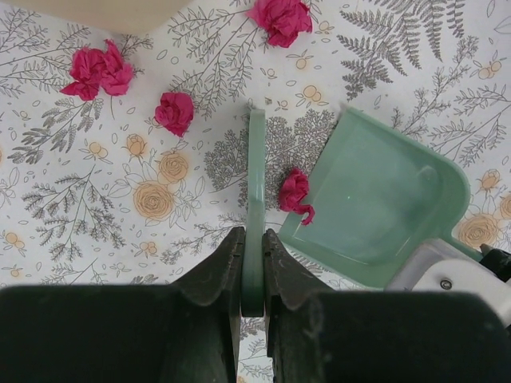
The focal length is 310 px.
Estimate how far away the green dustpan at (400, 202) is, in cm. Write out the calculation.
True span: about 14.2 cm
Opposite edges: (359, 283), (428, 149)
Apparent span = sqrt((428 - 359)^2 + (283 - 149)^2) = 151 px
Distance from the camera = focal length * true span / apparent span = 310 * 14.2 / 151 = 29.2 cm
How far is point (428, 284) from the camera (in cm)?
15.3
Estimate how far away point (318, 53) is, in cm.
26.0
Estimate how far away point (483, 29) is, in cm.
25.4
